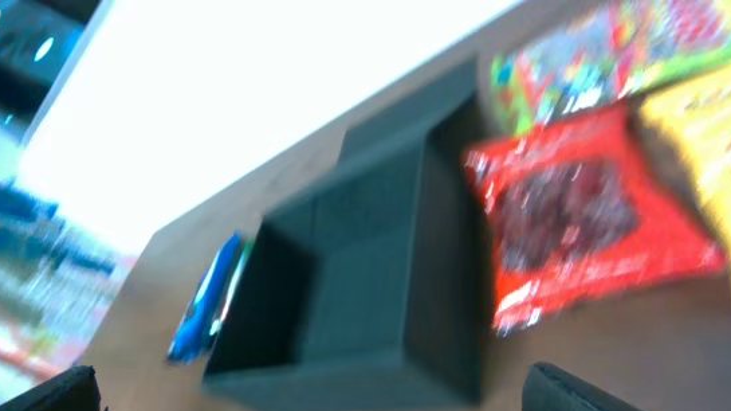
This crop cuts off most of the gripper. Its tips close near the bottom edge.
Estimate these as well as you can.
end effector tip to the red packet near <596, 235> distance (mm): 222
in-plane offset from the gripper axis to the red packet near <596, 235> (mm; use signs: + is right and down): (162, 27)
